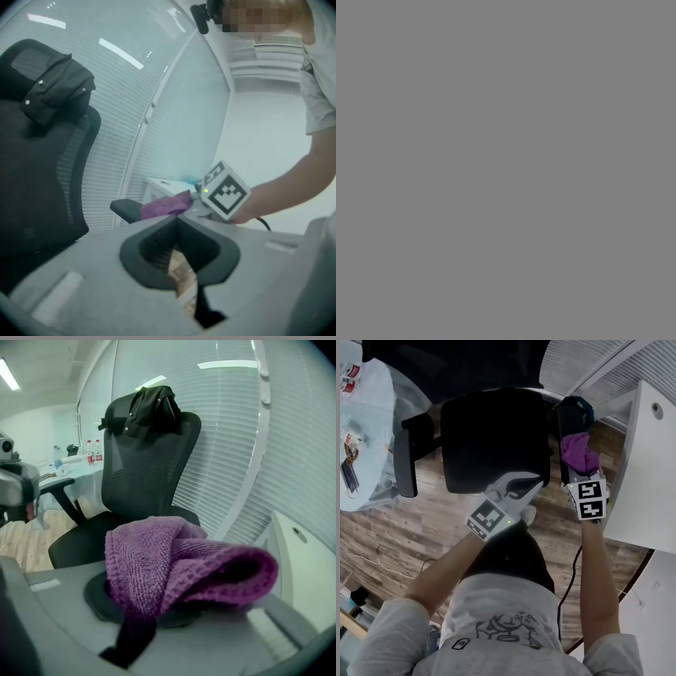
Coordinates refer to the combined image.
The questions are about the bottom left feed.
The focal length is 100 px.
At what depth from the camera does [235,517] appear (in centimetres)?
39.6

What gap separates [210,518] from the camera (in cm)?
49.5

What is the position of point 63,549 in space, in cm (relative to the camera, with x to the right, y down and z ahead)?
(-50.2, 21.4, 30.9)

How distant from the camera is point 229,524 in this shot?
0.43 m

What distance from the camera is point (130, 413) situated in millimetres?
292

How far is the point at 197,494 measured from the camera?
0.50 m

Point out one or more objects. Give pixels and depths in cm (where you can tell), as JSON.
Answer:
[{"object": "bunched cloth", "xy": [174, 563]}, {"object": "chair", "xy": [147, 465], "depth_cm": 41.7}]

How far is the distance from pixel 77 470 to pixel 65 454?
3.45 m

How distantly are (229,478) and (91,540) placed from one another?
0.70m

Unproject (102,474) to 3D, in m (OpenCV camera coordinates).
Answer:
(-0.474, -0.243, 0.599)

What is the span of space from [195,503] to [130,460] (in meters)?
0.40

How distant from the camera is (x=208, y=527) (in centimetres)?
52.1

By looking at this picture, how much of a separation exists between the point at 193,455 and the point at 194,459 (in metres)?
0.02

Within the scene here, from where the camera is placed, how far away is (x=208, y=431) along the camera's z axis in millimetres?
346

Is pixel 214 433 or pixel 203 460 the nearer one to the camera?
pixel 214 433

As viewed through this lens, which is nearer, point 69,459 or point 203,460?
point 203,460

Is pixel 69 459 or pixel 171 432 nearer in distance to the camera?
pixel 171 432

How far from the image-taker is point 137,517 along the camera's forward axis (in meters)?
0.53
